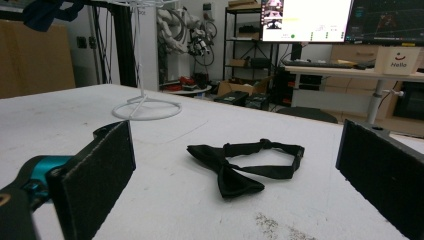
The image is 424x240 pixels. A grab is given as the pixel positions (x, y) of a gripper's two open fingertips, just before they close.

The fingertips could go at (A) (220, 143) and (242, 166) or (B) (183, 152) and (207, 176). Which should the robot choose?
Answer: A

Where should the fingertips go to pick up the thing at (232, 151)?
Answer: [[198, 174], [240, 163]]

